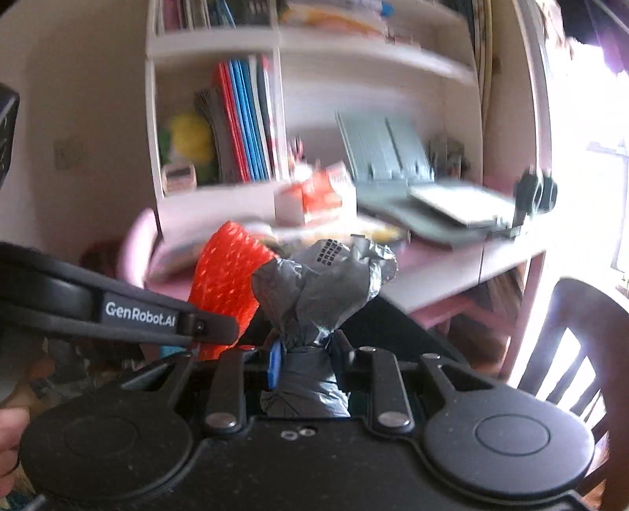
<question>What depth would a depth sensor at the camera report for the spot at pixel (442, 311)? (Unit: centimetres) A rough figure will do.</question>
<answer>111 cm</answer>
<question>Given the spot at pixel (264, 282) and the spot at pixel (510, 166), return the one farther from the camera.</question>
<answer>the spot at pixel (510, 166)</answer>
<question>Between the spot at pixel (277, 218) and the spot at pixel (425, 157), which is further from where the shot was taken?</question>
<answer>the spot at pixel (425, 157)</answer>
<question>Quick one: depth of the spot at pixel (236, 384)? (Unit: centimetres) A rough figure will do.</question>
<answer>7 cm</answer>
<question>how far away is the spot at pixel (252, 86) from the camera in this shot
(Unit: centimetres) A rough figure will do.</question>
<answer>53 cm</answer>
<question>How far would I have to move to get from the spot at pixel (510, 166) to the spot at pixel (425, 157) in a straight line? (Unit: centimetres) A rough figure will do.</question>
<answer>38 cm</answer>
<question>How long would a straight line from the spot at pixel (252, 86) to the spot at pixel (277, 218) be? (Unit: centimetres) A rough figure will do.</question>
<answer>30 cm</answer>
